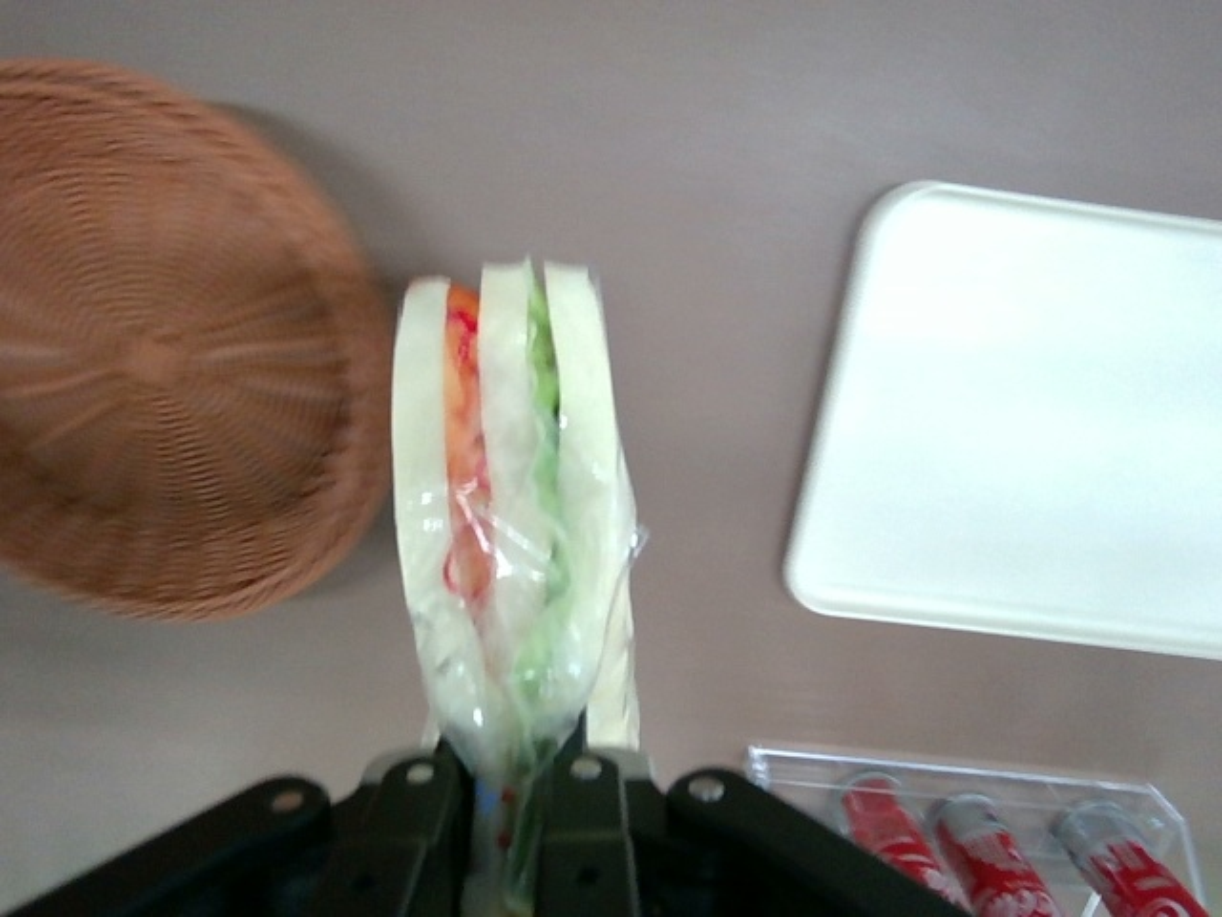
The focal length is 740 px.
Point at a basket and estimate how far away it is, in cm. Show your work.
Location: (151, 384)
Endpoints: (195, 100), (195, 618)
Apparent span = 618 - 100 = 518 px
Real span ≈ 27.8 cm
Depth = focal length · real span / apparent span = 740 · 27.8 / 518 = 39.7 cm
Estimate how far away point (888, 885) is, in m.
0.09
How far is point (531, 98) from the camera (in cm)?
38.5
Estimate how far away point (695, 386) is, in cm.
44.1
